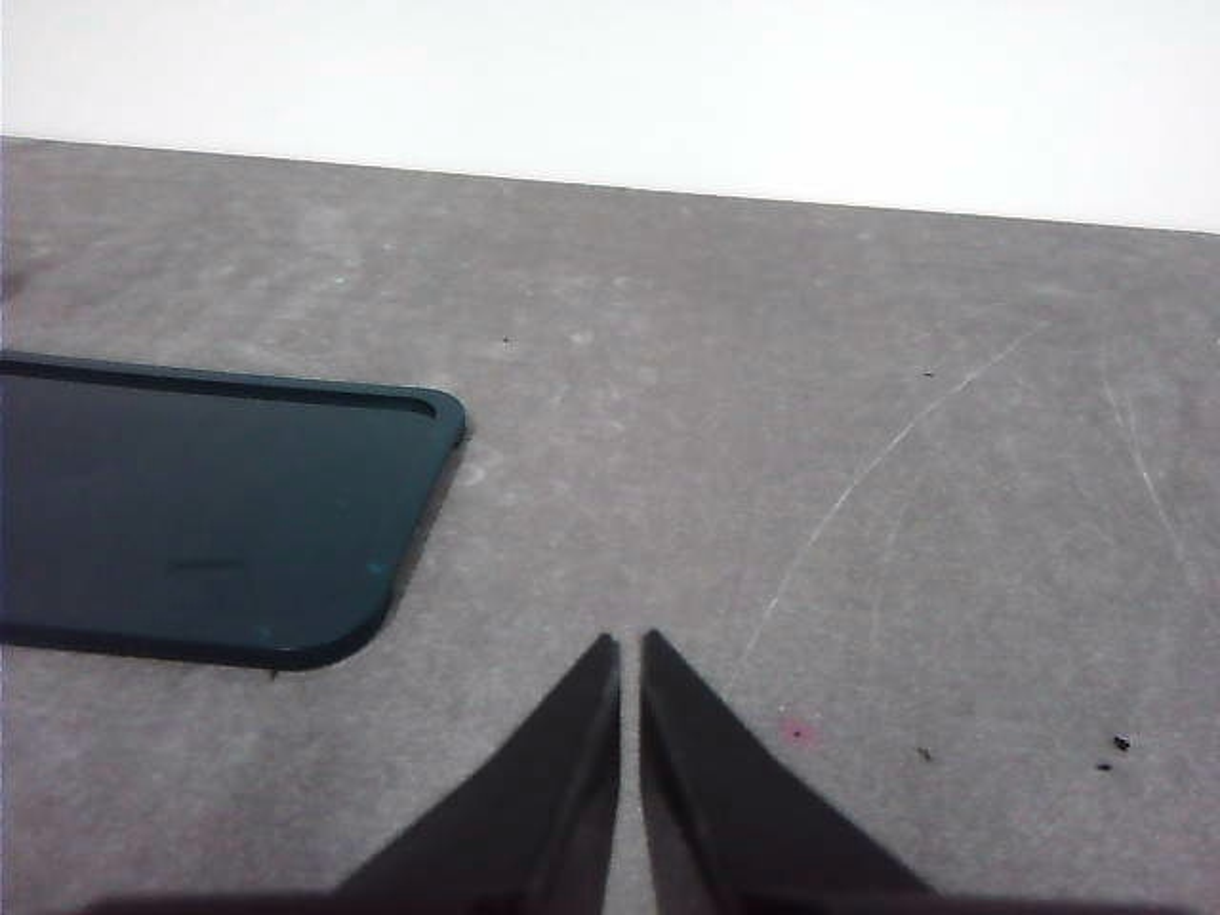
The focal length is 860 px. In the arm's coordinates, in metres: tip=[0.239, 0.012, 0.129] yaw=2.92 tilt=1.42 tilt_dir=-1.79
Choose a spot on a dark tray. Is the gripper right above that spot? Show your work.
Dark tray: pixel (197, 515)
Going straight down, the gripper lands: below the picture
Gap right in the picture ≈ -0.156 m
Gap up in the picture ≈ 0.171 m
Picture right, in the arm's axes = (cos(yaw), sin(yaw)) = (cos(2.92), sin(2.92)) = (-0.976, 0.220)
Picture up, in the arm's axes = (-sin(yaw), cos(yaw)) = (-0.220, -0.976)
Move = gap right × picture right + gap up × picture up = -0.156 × (-0.976, 0.220) + 0.171 × (-0.220, -0.976) = (0.115, -0.201) m
Goal = tip + move = (0.239, 0.012) + (0.115, -0.201) = (0.354, -0.189) m
Distance to move = √(0.115² + (-0.201)²) = 0.232 m
Lined up (within 0.02 m)? 0.232 ≥ 0.02, so no
